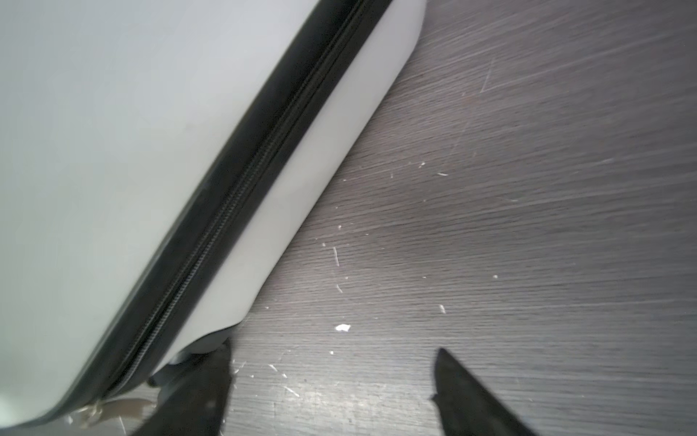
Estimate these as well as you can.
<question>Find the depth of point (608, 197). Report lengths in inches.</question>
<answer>6.2 inches.</answer>
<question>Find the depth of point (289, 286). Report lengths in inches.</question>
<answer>9.1 inches.</answer>
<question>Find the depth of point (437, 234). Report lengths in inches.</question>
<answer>7.5 inches.</answer>
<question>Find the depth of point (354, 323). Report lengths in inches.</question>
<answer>8.0 inches.</answer>
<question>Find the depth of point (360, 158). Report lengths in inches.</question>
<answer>8.8 inches.</answer>
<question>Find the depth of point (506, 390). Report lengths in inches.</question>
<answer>6.3 inches.</answer>
